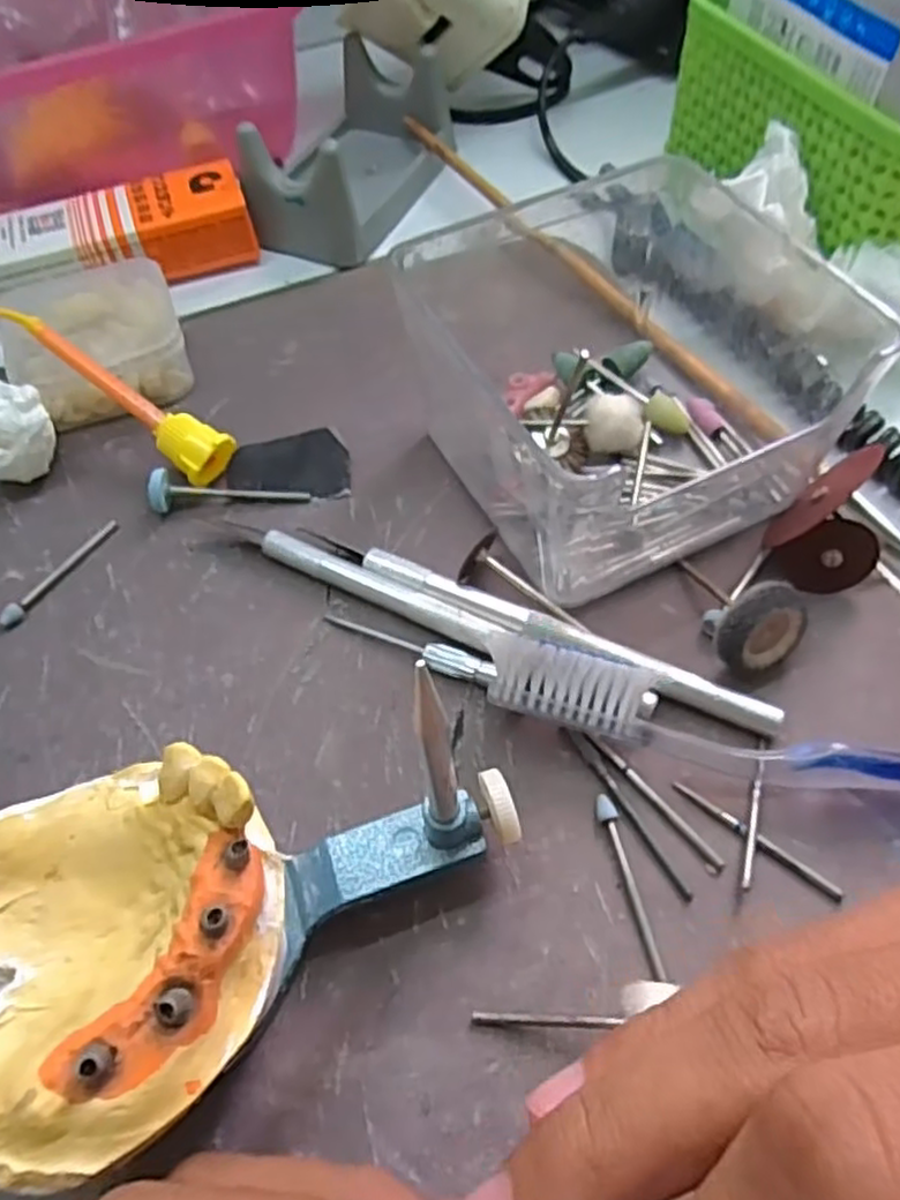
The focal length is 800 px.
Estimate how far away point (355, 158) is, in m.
0.30
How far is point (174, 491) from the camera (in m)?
0.23
